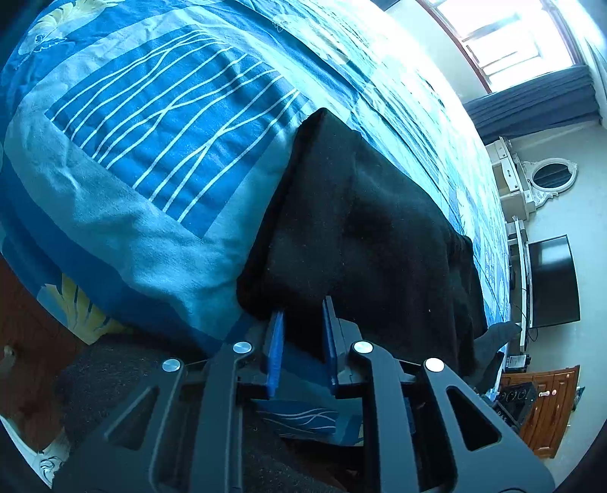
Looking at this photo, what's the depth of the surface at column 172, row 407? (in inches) Roughly 1.8 inches from the viewpoint.
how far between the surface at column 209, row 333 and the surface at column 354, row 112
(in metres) Best guess: 0.247 metres.
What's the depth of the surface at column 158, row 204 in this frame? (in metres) Somewhere near 0.099 metres.
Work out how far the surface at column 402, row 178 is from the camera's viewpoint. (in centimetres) Approximately 19.2 centimetres.
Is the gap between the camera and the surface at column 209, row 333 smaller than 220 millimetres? yes
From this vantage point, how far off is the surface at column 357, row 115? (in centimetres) It's 22.2 centimetres away.
